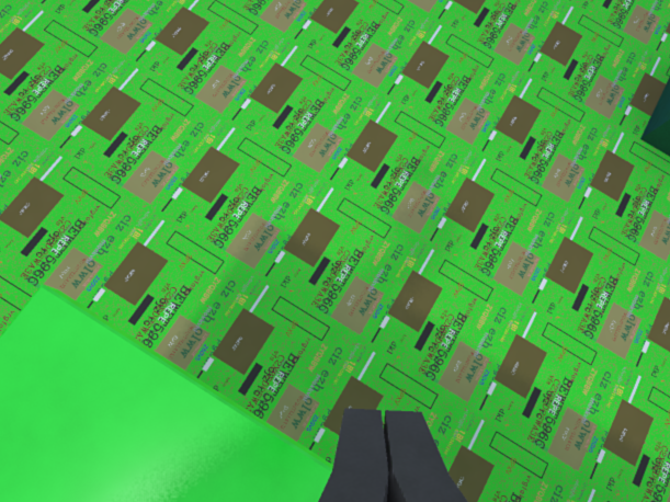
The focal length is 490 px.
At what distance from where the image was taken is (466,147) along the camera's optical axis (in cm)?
120.6

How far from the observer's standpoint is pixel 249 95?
1184 mm

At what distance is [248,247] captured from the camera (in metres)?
1.091

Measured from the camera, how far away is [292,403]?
40.02 inches

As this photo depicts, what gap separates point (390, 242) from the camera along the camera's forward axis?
1.126 metres

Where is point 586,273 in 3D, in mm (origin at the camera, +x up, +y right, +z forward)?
(-54, 598, 1153)

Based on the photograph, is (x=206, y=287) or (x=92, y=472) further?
(x=206, y=287)

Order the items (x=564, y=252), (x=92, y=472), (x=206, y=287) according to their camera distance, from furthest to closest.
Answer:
(x=564, y=252)
(x=206, y=287)
(x=92, y=472)

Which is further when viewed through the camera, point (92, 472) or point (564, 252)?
point (564, 252)

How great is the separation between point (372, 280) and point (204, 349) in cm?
39.4

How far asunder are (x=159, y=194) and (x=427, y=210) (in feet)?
2.028

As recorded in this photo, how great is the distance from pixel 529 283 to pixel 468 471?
44.2cm

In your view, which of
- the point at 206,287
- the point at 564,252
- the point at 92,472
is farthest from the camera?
the point at 564,252

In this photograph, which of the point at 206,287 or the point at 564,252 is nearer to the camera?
the point at 206,287

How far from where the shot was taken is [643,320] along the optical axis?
113.7cm

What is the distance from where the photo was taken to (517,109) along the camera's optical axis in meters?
1.248

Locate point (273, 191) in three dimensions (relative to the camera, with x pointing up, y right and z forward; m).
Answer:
(0.138, -0.143, 1.130)

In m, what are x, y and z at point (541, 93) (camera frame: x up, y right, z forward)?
(0.410, 0.537, 1.267)

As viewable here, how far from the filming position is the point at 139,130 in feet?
3.724

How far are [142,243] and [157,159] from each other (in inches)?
7.96

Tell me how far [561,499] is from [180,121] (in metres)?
1.193

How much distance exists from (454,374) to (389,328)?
0.173m

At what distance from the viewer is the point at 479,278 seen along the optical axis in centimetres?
112.4
